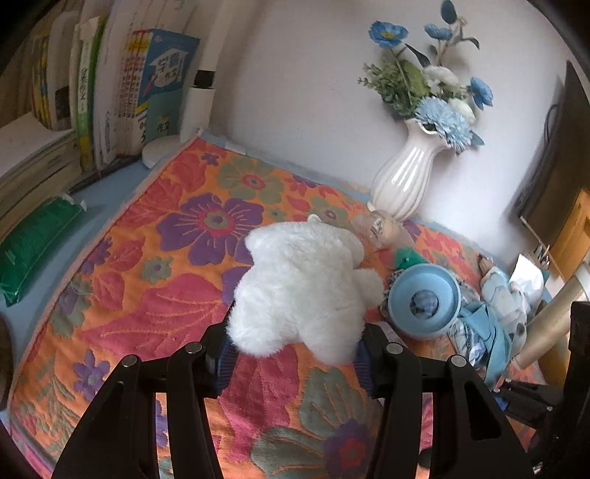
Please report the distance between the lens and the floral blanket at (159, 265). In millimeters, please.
155 mm, roughly.
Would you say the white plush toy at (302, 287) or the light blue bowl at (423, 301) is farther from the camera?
The light blue bowl is more distant.
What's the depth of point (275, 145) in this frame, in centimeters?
Around 39.5 cm.
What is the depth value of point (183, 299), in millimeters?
It's about 144 mm away.
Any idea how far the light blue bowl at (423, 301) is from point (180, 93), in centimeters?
About 49.1 cm.
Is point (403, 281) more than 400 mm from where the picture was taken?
Nope
